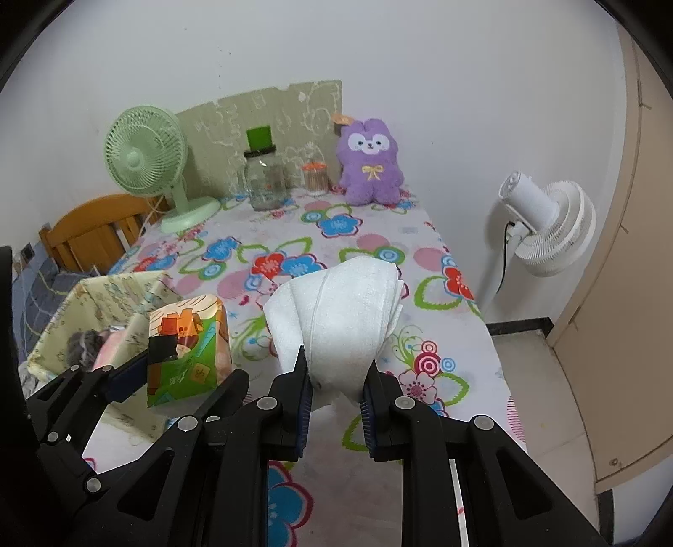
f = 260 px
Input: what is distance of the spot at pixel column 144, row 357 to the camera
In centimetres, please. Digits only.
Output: 12.4
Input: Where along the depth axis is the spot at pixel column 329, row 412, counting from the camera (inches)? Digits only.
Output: 8.2
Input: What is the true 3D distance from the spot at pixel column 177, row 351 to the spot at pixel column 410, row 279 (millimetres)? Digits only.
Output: 289
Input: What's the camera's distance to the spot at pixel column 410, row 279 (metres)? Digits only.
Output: 0.337
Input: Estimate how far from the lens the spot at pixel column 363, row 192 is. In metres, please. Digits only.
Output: 0.505
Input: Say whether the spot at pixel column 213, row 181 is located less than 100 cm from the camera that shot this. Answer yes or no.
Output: yes
